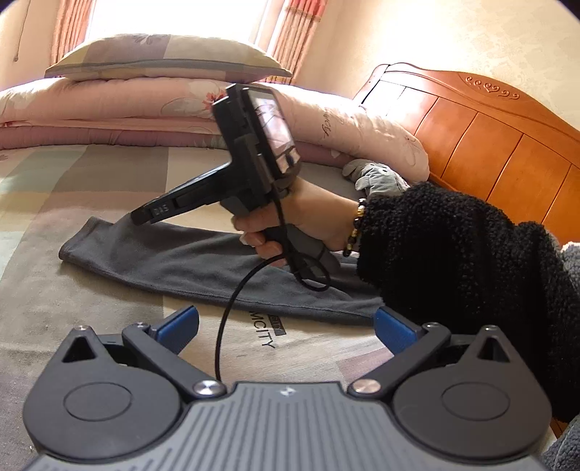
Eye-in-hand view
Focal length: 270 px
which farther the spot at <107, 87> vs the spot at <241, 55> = spot at <241, 55>
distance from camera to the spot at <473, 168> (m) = 0.92
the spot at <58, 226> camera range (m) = 0.30
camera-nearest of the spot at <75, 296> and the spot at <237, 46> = spot at <75, 296>
